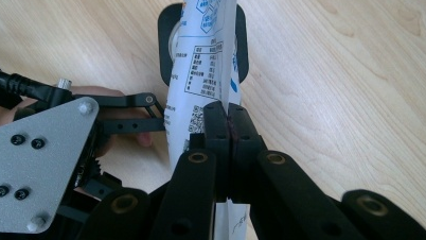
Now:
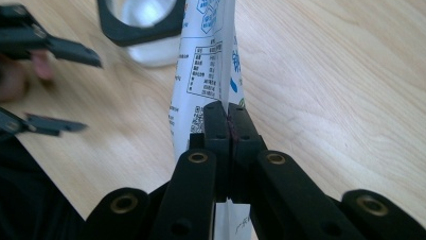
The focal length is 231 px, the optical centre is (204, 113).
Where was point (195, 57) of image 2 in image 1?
moved
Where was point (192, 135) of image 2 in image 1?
on the gripper
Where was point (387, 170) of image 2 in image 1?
hidden
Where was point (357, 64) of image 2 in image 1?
[379, 118]
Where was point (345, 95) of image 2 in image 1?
[363, 144]
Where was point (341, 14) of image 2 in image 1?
[373, 68]
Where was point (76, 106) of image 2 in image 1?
hidden
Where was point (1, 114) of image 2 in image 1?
moved
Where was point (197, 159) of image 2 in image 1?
on the gripper
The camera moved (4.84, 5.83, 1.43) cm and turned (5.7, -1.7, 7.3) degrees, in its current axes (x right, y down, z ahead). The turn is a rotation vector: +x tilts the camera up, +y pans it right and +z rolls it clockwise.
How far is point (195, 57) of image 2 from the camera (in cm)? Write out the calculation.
Match in image 1: it moved, so can't triangulate
Estimated depth ~ 13.6 cm
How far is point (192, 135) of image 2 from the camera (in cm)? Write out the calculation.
Match in image 1: it moves with the camera, so can't triangulate
Estimated depth ~ 9.4 cm
